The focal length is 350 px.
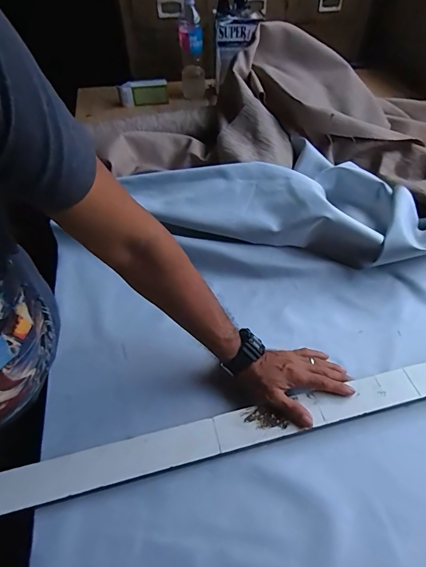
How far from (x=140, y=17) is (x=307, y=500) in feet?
4.878

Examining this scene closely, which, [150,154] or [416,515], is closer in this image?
[416,515]

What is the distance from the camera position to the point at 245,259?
697 mm

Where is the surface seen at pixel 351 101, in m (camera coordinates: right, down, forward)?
(0.388, -0.510, 0.977)

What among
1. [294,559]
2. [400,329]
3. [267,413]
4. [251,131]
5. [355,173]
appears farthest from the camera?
[251,131]

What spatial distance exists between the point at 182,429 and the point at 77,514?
0.159m

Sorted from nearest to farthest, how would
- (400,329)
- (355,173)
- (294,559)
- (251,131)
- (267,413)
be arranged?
1. (294,559)
2. (267,413)
3. (400,329)
4. (355,173)
5. (251,131)

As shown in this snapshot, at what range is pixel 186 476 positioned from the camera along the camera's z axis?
0.468 metres

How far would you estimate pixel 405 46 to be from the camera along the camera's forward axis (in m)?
1.349

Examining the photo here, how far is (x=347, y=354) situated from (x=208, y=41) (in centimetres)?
120.1

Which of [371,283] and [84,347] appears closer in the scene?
[84,347]

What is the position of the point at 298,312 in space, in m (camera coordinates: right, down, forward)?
(0.159, 0.054, 0.648)

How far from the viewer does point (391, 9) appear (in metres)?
1.367

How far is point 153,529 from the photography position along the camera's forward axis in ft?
1.408

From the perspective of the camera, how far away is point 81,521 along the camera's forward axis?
438 mm

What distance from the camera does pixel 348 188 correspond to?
0.769m

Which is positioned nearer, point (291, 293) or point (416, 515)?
point (416, 515)

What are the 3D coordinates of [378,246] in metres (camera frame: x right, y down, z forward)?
(0.303, -0.068, 0.629)

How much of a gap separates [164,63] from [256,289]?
1.052 metres

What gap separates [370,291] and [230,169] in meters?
0.381

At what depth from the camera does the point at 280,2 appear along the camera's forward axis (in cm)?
126.6

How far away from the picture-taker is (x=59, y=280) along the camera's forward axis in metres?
0.706

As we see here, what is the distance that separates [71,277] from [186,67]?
3.048ft
